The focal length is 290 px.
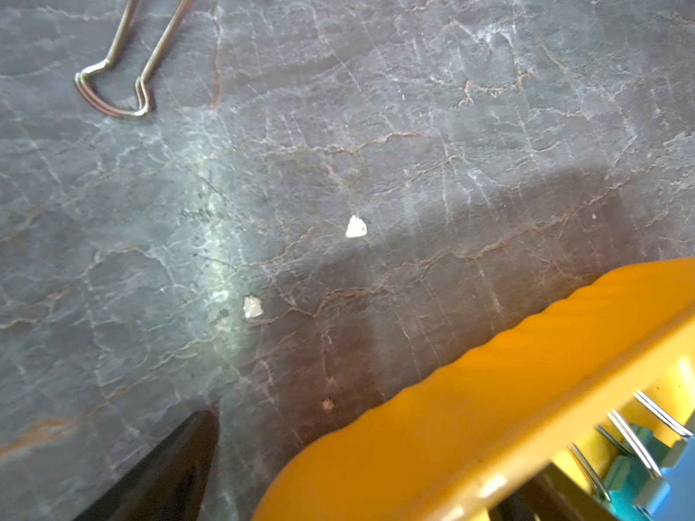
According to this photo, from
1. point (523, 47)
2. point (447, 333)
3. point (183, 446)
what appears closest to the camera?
point (183, 446)

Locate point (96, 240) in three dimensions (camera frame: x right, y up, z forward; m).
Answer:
(-0.082, 0.006, 0.094)

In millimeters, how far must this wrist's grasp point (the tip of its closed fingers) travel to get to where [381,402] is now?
24

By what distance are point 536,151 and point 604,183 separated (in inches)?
1.77

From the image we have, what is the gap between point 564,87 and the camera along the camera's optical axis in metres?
0.153

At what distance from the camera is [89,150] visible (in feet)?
0.313

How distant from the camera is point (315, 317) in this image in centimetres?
11.1

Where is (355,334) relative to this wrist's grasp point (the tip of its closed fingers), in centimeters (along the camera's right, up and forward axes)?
(0.4, 2.3, 1.9)

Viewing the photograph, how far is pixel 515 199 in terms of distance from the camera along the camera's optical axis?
0.457 ft

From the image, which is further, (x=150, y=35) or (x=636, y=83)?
(x=636, y=83)

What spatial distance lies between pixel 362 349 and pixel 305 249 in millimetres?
43

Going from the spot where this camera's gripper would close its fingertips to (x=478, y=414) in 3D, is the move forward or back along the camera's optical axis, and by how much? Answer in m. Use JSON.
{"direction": "back", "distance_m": 0.024}

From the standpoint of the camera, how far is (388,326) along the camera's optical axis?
0.387ft

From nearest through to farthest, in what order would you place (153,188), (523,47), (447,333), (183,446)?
(183,446) < (153,188) < (447,333) < (523,47)

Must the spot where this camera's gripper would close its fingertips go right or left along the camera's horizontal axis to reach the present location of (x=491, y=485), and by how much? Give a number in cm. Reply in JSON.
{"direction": "right", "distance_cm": 2.8}

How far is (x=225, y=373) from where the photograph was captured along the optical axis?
0.101 meters

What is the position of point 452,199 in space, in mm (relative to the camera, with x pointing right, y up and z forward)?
(47, 25, 130)

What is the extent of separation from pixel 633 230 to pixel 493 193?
0.292ft

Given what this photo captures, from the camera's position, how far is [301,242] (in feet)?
0.366

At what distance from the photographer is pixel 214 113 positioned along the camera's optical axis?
10.7cm

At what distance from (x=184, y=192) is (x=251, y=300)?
0.043 meters

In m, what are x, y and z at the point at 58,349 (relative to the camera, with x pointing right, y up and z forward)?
(-0.090, -0.026, 0.090)

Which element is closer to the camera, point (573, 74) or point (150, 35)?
point (150, 35)

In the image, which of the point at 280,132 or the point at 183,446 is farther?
the point at 280,132

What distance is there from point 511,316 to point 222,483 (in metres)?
0.130

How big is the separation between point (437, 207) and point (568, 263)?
75 mm

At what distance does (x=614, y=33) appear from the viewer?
165 millimetres
